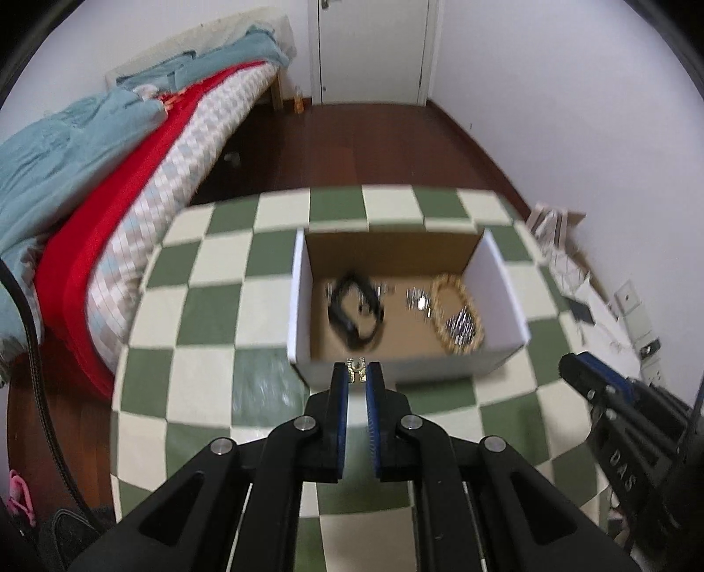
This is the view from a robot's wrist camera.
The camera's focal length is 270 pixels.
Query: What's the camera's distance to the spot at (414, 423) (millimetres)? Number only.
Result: 71
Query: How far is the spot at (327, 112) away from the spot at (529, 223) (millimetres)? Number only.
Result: 1692
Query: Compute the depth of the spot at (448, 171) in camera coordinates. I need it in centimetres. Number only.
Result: 122.1
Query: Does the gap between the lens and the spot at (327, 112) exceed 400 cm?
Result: Nope
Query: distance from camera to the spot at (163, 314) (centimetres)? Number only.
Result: 26.4
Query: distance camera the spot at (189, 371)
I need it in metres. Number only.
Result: 0.232
